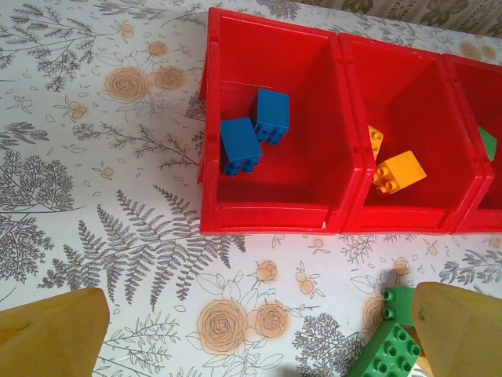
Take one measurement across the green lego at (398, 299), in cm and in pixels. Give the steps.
True size ≈ 3.0 cm
Edges: (398, 322), (399, 286)
Size in the image = √((399 - 398)² + (322 - 286)²) = 36 px
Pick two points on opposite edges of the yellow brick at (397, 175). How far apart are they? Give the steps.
True size ≈ 3.1 cm
Edges: (390, 159), (403, 187)
Size in the image = √((403 - 390)² + (187 - 159)²) = 31 px
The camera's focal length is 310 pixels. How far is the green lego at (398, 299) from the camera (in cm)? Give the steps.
Distance = focal length · true size / size in the image = 310 · 3.0 / 36 = 25.8 cm
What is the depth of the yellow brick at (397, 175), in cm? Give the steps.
Distance = focal length · true size / size in the image = 310 · 3.1 / 31 = 31.0 cm
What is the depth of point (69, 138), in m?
0.264
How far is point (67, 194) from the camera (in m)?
0.248
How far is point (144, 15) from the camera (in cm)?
33.2
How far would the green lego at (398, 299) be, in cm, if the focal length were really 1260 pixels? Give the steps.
Distance = focal length · true size / size in the image = 1260 · 3.0 / 36 = 105.0 cm
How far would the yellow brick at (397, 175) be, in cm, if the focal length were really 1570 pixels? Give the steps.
Distance = focal length · true size / size in the image = 1570 · 3.1 / 31 = 157.0 cm
